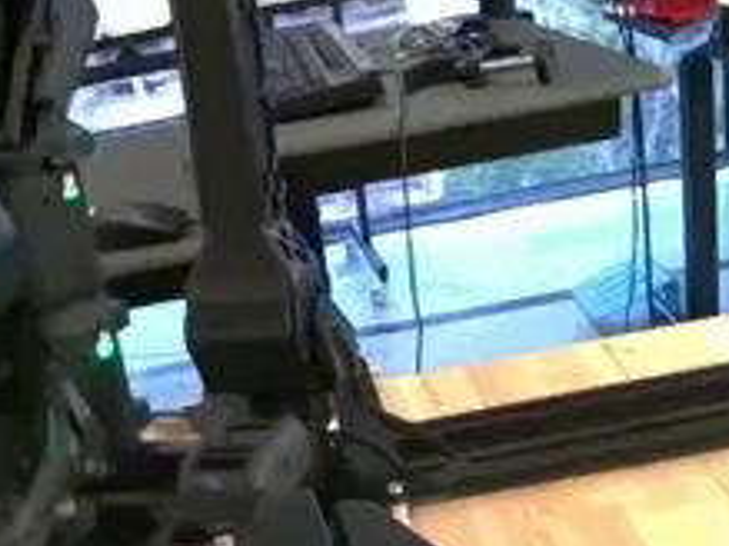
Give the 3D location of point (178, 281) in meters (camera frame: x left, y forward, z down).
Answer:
(0.183, 1.036, 0.009)

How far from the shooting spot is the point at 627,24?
107.83 inches

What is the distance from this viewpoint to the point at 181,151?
134.3cm

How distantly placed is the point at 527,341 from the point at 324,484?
2.189 meters

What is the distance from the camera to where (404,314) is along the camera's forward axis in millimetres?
3076

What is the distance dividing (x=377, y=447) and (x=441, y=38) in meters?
0.669

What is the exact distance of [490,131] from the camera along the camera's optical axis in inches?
40.63

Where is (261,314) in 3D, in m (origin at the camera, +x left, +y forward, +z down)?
(0.058, 0.594, 0.024)

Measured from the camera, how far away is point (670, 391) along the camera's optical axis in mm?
727

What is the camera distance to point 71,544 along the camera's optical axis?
38.8 cm

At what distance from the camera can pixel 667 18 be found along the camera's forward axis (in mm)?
2564

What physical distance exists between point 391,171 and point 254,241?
45.1 cm

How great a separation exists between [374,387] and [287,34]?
72.1cm

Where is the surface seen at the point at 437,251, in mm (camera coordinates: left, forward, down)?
(-224, 3551, -64)

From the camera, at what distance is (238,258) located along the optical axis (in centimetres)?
59.1

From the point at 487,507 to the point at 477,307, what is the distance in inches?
95.13

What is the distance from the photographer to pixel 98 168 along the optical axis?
133.0 centimetres
